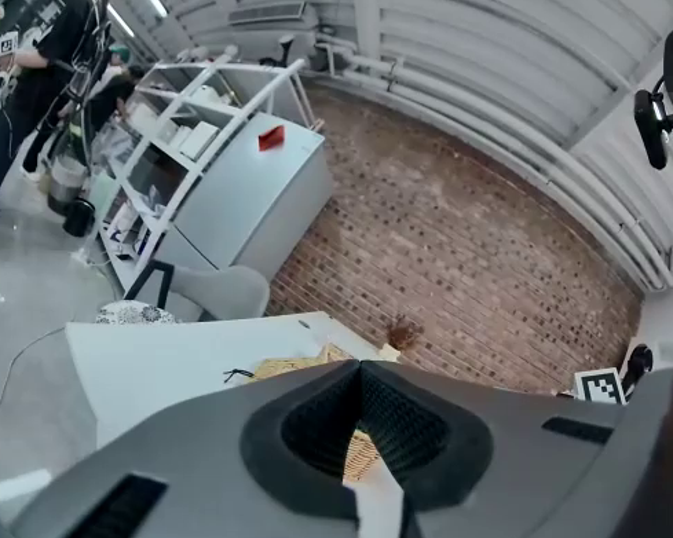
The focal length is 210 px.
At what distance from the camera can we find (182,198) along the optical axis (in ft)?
3.455

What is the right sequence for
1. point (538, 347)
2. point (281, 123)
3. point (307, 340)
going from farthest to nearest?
1. point (538, 347)
2. point (281, 123)
3. point (307, 340)

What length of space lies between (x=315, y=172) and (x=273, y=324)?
85.7 cm

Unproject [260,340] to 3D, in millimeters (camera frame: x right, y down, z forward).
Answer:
(-199, 188, 521)

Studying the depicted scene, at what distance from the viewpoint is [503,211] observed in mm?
1311

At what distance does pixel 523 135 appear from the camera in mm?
962

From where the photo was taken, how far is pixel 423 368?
128.6 cm

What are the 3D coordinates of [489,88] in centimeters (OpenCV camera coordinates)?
(124.4, -150.6, 109.6)

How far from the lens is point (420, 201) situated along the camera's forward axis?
1.438m

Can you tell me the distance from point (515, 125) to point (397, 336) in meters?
1.648

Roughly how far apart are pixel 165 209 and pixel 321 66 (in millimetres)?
2035

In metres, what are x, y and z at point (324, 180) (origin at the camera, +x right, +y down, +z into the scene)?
(-0.085, -0.562, 1.260)

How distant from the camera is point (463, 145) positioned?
4.713ft

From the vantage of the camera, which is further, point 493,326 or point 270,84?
point 493,326

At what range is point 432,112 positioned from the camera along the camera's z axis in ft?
4.336

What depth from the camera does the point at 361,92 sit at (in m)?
1.660

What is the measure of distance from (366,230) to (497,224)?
40.69 inches

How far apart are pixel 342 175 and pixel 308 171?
0.602m

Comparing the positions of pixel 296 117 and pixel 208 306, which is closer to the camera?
pixel 208 306

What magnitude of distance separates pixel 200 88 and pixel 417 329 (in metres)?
2.569

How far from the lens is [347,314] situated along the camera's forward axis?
56.08 inches

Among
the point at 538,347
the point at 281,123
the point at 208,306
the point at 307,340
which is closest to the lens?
the point at 307,340

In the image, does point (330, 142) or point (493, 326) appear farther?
point (330, 142)
